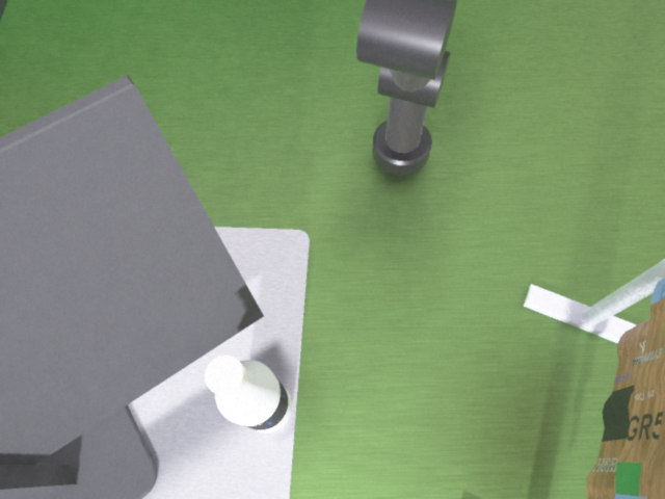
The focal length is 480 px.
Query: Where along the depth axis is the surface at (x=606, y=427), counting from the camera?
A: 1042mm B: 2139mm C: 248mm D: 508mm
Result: D
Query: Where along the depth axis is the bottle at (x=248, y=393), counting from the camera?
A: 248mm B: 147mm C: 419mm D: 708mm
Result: C
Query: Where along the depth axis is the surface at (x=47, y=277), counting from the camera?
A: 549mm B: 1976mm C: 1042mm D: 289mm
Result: D
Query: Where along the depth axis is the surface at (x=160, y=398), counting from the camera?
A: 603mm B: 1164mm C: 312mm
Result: A
